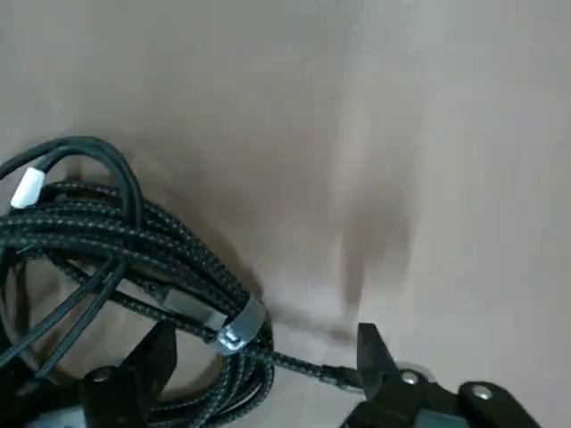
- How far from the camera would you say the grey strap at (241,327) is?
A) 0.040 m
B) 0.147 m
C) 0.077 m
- B)
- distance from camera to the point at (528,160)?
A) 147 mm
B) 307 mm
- A)
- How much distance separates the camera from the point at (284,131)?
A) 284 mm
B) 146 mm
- B)
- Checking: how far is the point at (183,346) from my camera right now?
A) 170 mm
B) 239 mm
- A)
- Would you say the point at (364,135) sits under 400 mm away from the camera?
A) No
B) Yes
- B)
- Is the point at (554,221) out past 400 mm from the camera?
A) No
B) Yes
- A)
